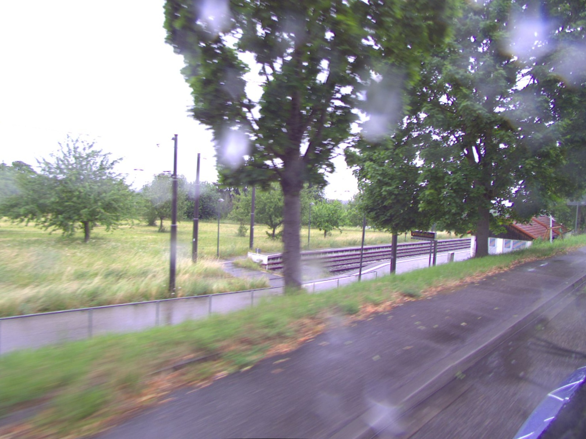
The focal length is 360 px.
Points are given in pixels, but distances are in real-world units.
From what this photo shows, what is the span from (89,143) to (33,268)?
1148 cm

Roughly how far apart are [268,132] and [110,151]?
23.8 meters

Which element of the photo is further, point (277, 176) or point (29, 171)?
point (29, 171)

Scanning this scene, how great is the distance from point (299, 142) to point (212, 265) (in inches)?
656

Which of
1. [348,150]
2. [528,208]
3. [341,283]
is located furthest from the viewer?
[341,283]

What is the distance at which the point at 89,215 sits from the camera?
2475 centimetres

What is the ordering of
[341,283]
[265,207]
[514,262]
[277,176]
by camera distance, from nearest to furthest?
[277,176]
[514,262]
[341,283]
[265,207]

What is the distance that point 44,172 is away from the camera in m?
25.2

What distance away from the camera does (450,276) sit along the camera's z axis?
744 cm

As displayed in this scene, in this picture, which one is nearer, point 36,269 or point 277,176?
point 277,176

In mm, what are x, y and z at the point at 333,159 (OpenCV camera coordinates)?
(842, -1212, 7679)

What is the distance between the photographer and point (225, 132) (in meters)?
6.27

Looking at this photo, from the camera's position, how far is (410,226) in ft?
48.8

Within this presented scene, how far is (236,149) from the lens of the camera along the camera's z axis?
21.3 ft

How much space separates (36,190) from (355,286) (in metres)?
21.9

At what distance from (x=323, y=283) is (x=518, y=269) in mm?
13512

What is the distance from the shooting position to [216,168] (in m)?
7.59

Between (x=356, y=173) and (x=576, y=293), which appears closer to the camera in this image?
(x=576, y=293)

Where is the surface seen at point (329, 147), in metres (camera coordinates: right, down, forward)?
(0.65, -1.27, 6.71)

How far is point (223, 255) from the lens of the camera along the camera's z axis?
28877 millimetres

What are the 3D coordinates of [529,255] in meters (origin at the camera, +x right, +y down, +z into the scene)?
(6.94, 1.02, 11.26)

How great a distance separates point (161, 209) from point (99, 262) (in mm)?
28907

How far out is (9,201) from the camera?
23556 mm
